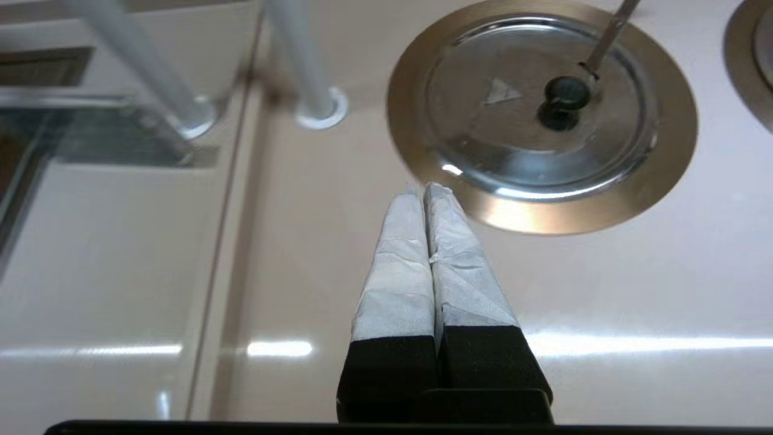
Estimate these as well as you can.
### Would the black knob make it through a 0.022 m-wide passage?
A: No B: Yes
A

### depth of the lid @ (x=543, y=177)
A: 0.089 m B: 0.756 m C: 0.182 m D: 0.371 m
D

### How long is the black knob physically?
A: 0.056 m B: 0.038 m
A

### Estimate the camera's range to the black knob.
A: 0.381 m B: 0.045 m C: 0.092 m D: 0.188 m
A

